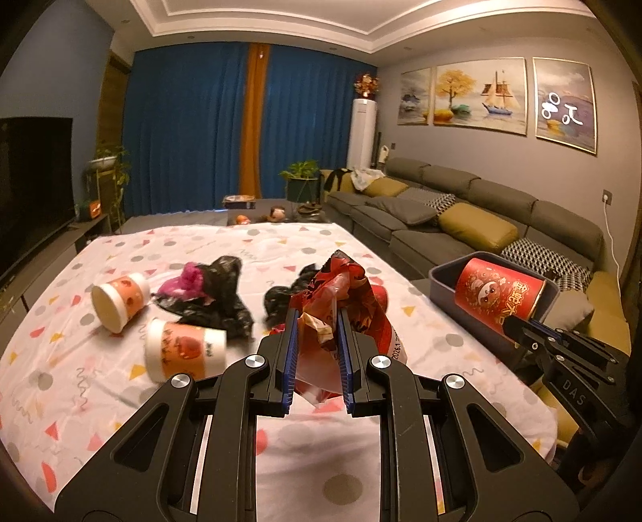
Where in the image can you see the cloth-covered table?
[120, 402]

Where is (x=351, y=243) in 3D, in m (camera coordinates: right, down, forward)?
(0.083, -0.031, 0.623)

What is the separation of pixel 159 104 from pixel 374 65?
316.5 cm

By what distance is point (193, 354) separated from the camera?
0.192 meters

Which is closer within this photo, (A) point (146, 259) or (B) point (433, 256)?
(A) point (146, 259)

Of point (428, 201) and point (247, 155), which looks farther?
point (247, 155)

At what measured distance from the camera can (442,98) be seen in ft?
6.734

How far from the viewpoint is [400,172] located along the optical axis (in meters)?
2.657

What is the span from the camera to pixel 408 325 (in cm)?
34.1

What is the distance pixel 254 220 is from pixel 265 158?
2018 millimetres

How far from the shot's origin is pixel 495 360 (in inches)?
10.37

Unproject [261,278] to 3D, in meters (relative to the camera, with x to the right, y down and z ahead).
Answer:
(-0.102, 0.040, 0.427)

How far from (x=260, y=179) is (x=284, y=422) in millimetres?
3263

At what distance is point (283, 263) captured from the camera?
0.490 m

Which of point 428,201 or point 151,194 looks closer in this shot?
point 428,201

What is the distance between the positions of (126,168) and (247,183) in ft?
5.367

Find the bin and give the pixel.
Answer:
(445, 277)

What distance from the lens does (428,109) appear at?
228.8 centimetres

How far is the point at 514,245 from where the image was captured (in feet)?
4.074
